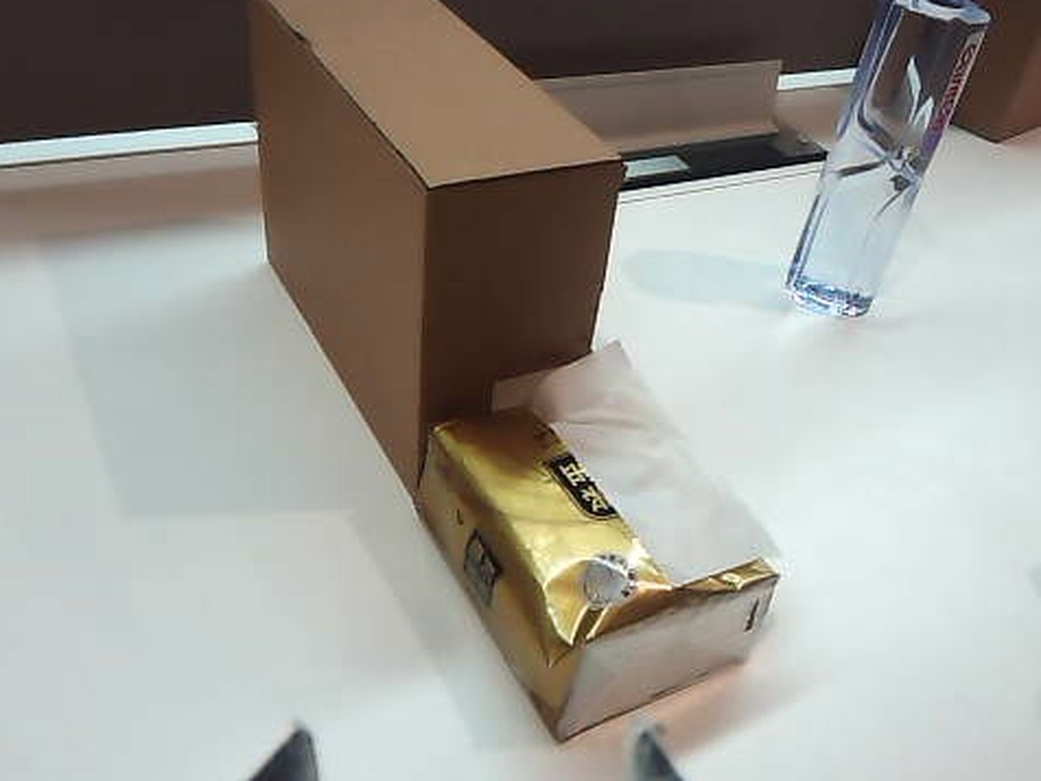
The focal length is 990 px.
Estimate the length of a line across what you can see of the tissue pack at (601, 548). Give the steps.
Physical span ≈ 13.8 cm
Endpoints: (518, 409), (683, 684)
Span in pixels = √((683 − 518)² + (684 − 409)²) = 321 px
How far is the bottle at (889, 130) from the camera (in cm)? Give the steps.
Physical span ≈ 6.0 cm
Endpoints: (842, 112), (934, 148)
Span in pixels = √((934 − 842)² + (148 − 112)²) = 99 px
Distance from the camera = focal length × physical span / span in pixels = 990 × 6.0 / 99 = 60.0 cm
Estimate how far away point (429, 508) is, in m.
0.46
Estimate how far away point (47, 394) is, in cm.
50.2
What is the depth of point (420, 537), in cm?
46.3
